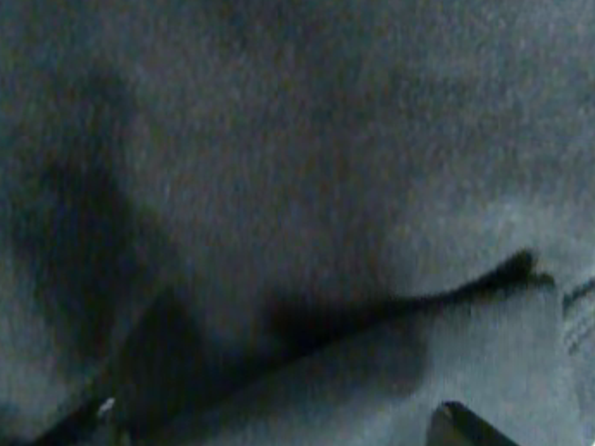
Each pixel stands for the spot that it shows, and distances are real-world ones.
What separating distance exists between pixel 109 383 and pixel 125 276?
0.074 ft

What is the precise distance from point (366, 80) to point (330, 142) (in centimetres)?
1.2

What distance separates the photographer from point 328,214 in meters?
0.102

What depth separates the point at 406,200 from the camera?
3.86 inches

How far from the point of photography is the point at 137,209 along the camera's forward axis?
10.5 centimetres

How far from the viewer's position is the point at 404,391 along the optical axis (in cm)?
10.1

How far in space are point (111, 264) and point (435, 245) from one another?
6.1cm

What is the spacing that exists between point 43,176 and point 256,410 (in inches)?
2.37

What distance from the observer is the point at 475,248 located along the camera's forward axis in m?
0.101

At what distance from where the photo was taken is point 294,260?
0.342 ft

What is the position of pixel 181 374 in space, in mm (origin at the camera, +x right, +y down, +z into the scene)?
(-23, 30, 110)

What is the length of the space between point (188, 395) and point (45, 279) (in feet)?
0.119

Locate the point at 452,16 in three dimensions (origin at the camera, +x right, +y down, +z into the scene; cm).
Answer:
(2.5, -3.4, 9.2)

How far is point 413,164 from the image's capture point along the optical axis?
9.8cm

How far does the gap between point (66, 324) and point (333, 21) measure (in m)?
0.076

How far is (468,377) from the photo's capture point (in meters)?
0.103

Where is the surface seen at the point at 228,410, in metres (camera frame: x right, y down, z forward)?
(-0.013, 0.035, 0.105)

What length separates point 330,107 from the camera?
9.8 centimetres
